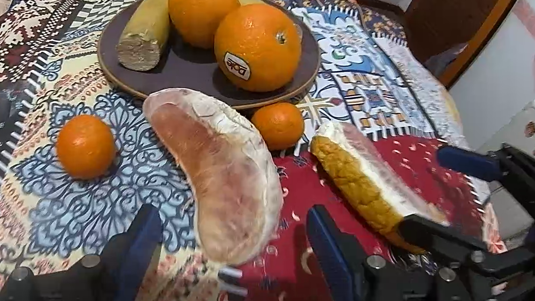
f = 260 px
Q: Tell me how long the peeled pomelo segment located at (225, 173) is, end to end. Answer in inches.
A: 3.6
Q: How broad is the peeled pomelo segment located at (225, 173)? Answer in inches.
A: 1.7
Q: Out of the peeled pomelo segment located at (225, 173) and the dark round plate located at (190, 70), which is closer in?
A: peeled pomelo segment
